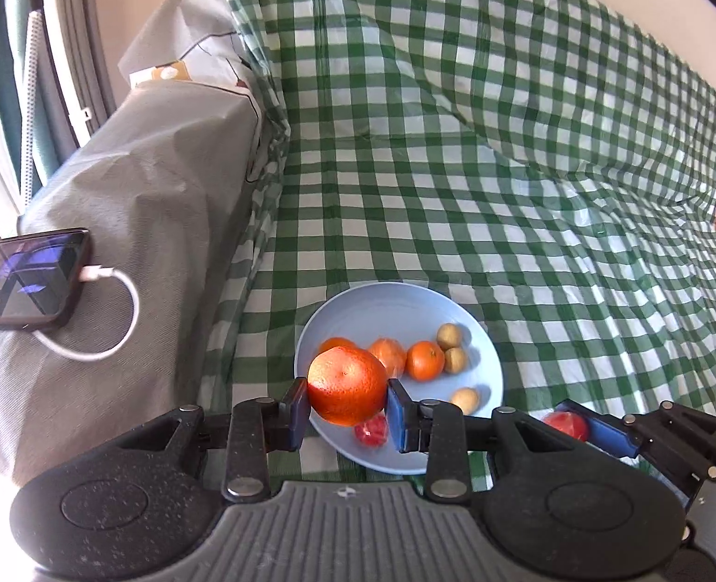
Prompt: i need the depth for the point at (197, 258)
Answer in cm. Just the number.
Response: 29.5

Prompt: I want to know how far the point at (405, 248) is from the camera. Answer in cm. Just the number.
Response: 44.3

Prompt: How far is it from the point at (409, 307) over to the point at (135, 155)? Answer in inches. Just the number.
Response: 12.4

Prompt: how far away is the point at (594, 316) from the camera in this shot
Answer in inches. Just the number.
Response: 15.7

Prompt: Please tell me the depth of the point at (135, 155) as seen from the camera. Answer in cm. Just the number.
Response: 25.2

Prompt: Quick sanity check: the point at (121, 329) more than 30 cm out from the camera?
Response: no

